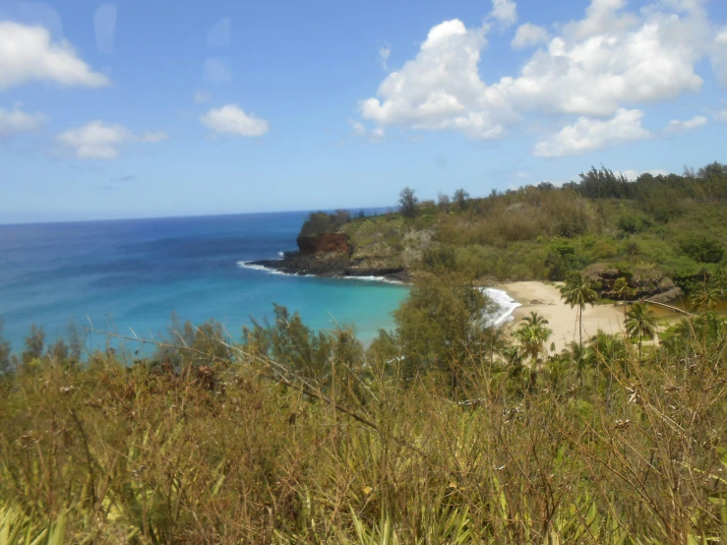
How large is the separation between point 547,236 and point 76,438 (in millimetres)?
55328

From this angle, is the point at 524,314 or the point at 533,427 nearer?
the point at 533,427

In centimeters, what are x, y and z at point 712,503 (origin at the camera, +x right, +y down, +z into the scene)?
(184, 122, 265)

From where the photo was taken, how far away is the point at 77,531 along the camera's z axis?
267 centimetres

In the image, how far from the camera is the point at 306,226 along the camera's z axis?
62.6 metres

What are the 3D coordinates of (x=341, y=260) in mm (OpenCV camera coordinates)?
(-2415, -1372, 56156)

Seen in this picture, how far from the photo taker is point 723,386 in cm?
271

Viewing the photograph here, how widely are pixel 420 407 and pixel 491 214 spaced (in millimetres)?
59220

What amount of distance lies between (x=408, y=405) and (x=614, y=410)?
2266 millimetres

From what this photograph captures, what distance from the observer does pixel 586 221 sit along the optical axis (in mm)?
55062

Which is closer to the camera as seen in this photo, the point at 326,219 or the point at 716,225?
the point at 716,225

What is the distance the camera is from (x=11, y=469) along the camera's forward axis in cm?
307

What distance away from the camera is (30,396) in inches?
142

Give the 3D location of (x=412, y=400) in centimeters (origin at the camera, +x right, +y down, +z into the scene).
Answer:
(41, 107, 421)

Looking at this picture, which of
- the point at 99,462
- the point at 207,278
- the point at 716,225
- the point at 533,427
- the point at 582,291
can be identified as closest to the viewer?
the point at 533,427

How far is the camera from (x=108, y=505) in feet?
9.85

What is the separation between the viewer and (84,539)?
2350 millimetres

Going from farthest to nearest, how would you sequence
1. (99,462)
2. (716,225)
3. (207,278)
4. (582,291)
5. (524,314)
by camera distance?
(207,278) → (716,225) → (524,314) → (582,291) → (99,462)

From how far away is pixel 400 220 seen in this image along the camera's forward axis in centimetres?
6206

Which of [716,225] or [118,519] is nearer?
[118,519]

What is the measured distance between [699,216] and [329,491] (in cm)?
5295

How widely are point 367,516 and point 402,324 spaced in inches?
714

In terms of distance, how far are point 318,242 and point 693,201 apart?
40.3m
